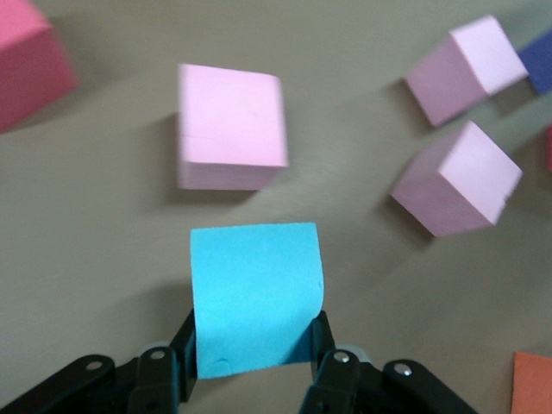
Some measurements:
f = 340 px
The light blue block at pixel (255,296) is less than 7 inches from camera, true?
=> Yes.
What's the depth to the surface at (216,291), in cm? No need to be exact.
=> Roughly 13 centimetres.
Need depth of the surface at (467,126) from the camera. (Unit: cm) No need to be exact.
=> It's about 26 centimetres away.
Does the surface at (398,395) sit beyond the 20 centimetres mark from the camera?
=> No.
